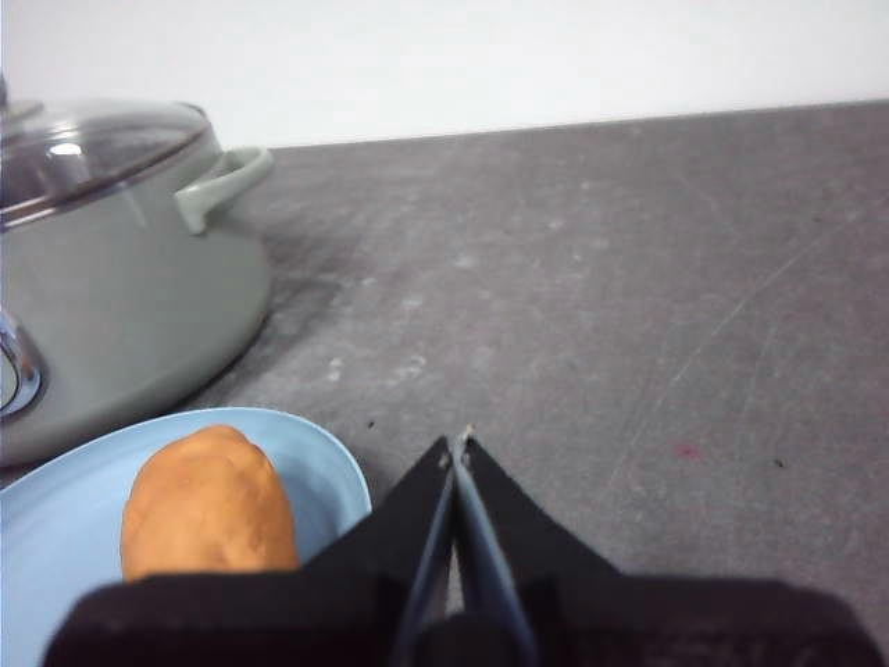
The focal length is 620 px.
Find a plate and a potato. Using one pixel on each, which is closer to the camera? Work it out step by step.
Plate: at (313, 466), depth ≈ 29.6 cm
Potato: at (206, 505), depth ≈ 22.1 cm
Depths: 22.1 < 29.6
Closer to the camera: potato
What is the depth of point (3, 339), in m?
0.285
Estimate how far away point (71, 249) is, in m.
0.293
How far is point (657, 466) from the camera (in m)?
0.278
